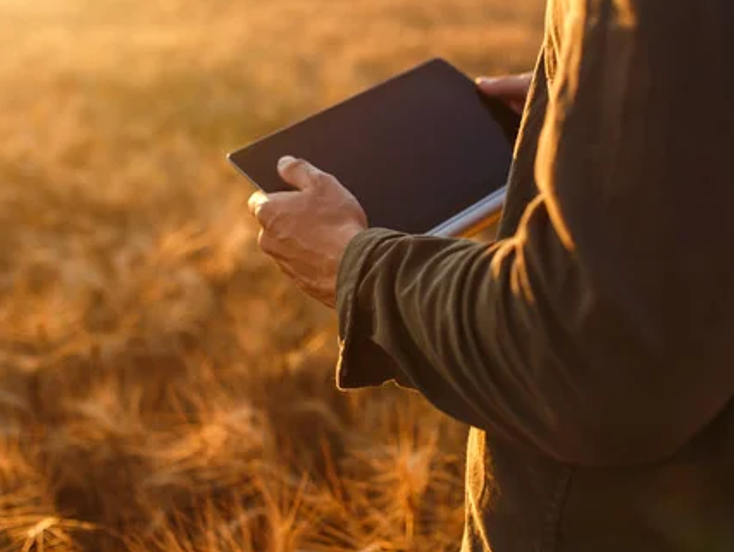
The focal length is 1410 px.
How far away does the tablet at (404, 152) sit from the point where this was shot? Answer: 107.7 cm
